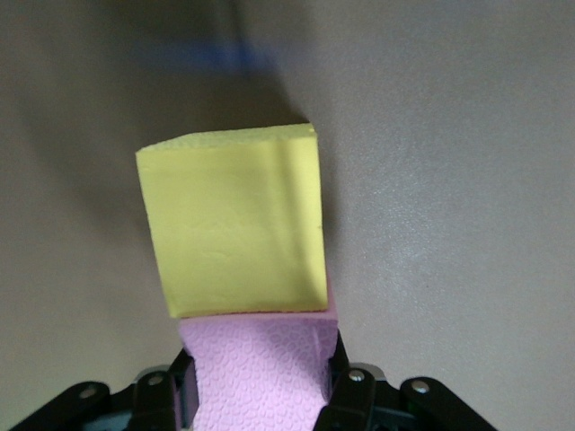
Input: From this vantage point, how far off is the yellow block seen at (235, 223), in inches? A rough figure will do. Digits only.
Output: 4
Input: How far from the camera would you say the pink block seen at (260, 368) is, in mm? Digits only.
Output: 125
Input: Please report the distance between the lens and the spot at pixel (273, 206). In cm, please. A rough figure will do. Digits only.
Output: 11
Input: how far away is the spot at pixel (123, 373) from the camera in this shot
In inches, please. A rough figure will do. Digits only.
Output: 8
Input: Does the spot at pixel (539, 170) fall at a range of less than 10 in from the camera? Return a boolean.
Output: true
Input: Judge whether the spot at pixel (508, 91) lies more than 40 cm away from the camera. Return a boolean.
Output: false
